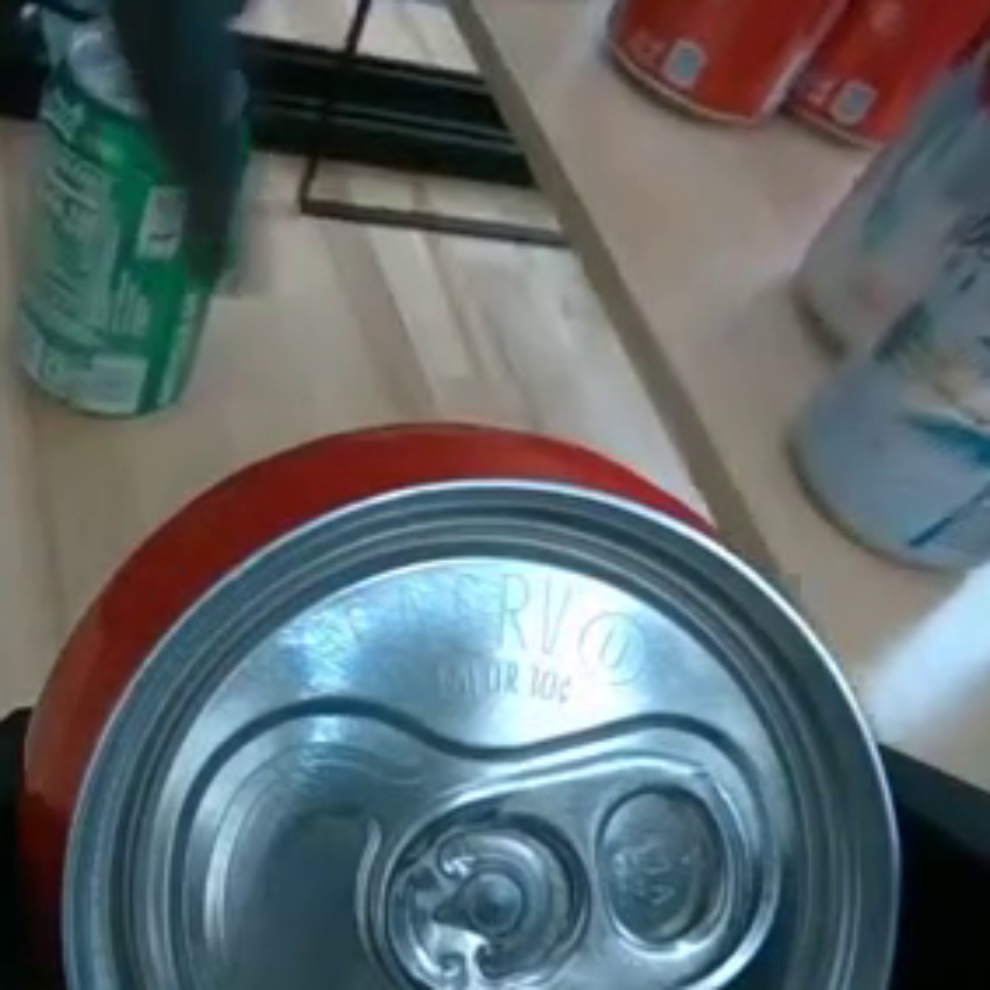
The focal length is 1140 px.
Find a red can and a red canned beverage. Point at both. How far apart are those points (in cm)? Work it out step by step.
Red can: pixel (722, 22), depth ≈ 34.6 cm
Red canned beverage: pixel (460, 837), depth ≈ 7.6 cm
Offset in the image plane ≈ 21.5 cm
Depth offset = 34.6 - 7.6 = 27.0 cm
Straight-line distance = √(offset in the image plane² + depth offset²) = √(21.5² + 27.0²) = 34.5 cm
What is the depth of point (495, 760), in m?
0.077
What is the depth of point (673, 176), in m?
0.346
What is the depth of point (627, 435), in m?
0.504
